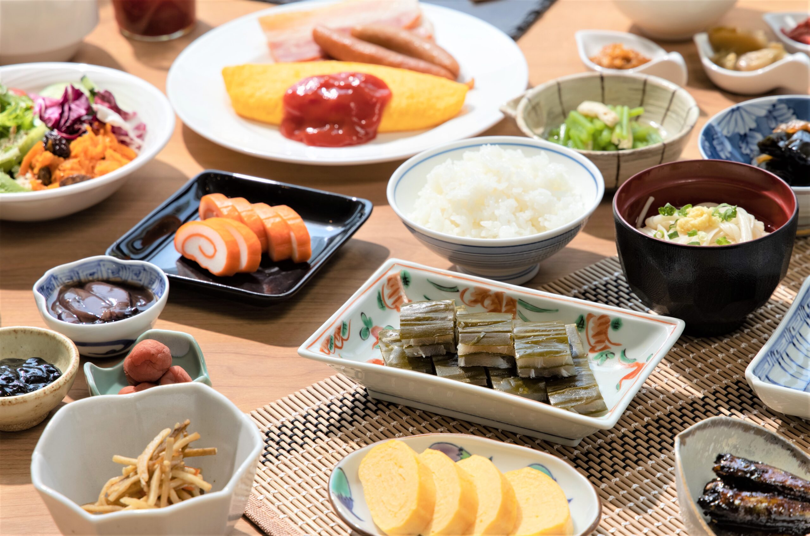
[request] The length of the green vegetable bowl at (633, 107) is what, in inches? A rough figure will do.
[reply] 5 inches.
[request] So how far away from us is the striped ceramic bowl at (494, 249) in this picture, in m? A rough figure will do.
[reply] 0.61 metres.
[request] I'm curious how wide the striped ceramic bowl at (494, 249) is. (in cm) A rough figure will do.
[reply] 11 centimetres.
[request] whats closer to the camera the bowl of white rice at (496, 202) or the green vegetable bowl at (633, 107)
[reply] The bowl of white rice.
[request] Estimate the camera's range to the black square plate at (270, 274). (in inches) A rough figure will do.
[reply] 26 inches.
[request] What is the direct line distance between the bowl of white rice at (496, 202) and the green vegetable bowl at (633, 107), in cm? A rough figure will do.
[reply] 19 centimetres.
